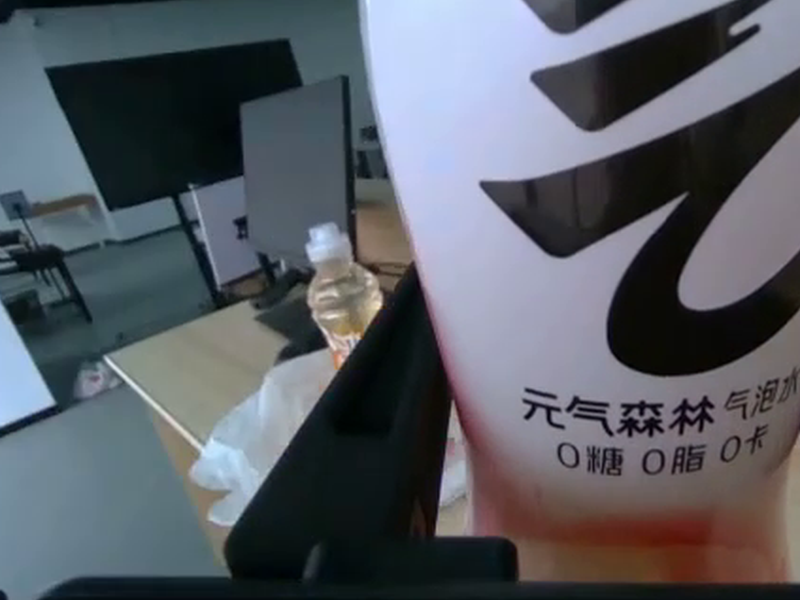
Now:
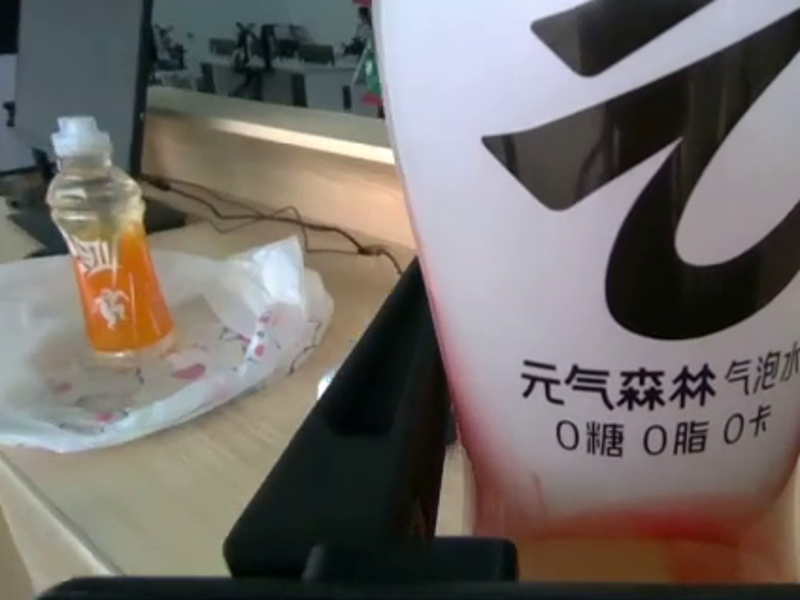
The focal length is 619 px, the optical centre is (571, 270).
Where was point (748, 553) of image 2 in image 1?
on the gripper
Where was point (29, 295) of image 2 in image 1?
[302, 390]
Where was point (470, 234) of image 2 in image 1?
moved
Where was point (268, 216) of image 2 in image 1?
hidden
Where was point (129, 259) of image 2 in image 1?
hidden
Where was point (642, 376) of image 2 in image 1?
moved
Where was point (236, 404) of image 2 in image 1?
hidden
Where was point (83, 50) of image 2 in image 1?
[297, 163]
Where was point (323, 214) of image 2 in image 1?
hidden
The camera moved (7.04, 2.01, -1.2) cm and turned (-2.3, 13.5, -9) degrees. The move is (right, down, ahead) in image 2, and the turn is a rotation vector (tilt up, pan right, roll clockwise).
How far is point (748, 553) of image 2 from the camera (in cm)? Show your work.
Match in image 1: it moves with the camera, so can't triangulate
Depth ~ 9.5 cm
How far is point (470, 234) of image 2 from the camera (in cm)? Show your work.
Match in image 1: it moved, so can't triangulate
Depth ~ 7.2 cm
